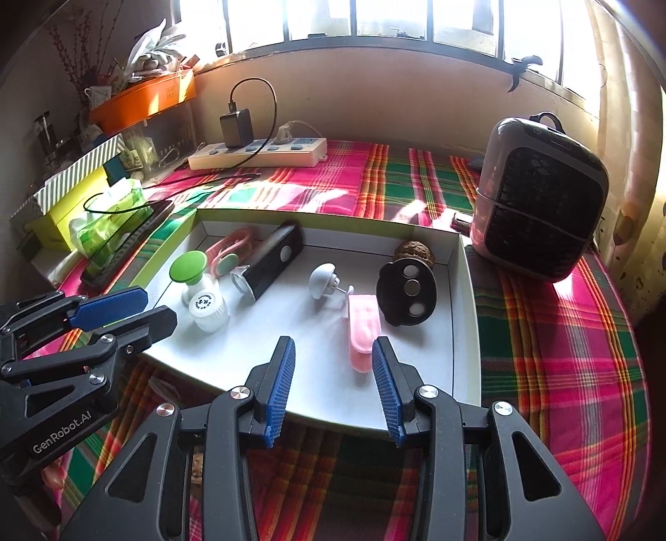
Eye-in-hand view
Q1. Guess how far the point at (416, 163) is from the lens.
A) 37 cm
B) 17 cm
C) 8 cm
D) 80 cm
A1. A

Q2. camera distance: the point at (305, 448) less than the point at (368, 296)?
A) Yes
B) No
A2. A

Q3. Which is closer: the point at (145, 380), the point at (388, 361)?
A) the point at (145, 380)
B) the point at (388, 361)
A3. B

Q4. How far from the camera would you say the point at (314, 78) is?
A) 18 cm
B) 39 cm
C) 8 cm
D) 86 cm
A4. B

